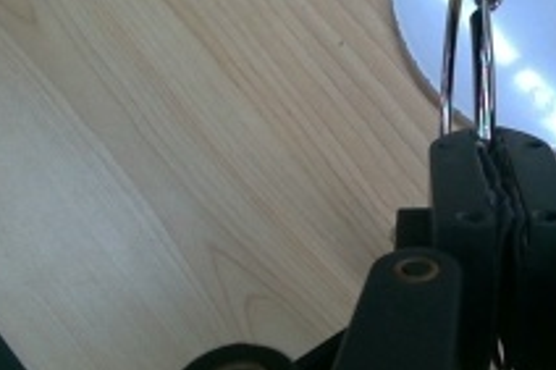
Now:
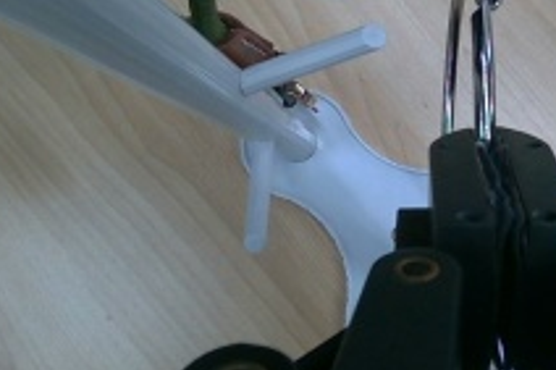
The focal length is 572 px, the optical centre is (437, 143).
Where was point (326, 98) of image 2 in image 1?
out of view
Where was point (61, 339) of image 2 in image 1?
out of view
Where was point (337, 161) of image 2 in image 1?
out of view
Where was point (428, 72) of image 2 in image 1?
out of view
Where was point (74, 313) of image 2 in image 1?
out of view
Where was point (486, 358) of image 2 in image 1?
on the gripper
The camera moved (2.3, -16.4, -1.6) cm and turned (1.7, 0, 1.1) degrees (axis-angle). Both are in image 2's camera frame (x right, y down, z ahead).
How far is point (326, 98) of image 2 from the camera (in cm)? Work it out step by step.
Match in image 1: out of view, so can't triangulate
Estimated depth ≈ 30.0 cm
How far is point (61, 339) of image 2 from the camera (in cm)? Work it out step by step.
Match in image 1: out of view, so can't triangulate
Estimated depth ≈ 29.5 cm
